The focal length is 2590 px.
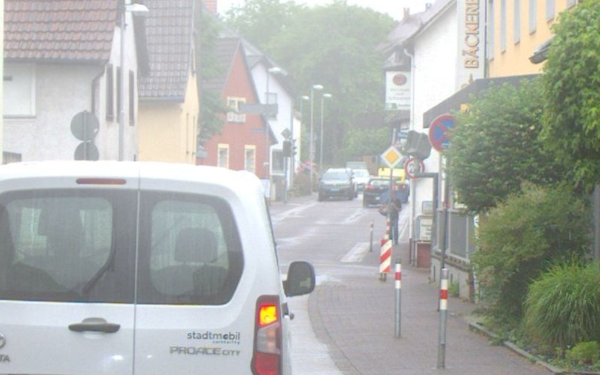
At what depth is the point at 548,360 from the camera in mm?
26292

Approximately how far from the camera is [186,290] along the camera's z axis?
1200cm

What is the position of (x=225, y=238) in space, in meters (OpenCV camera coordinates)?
(-0.34, 0.23, 12.04)

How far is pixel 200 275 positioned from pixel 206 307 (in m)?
0.16

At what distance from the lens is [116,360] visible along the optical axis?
1192 cm

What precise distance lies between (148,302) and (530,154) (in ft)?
82.6

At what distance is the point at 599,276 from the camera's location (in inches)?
1085

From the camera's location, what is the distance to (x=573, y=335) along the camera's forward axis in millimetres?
27489

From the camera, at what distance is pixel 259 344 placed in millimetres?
11974

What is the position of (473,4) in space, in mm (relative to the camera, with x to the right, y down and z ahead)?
(4612, -4839, 69695)

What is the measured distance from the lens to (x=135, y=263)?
12.0 meters

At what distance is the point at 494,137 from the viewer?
3727cm

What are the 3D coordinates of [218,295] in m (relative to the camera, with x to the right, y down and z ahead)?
(-0.38, 0.49, 11.96)

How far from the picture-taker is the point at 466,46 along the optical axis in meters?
69.9
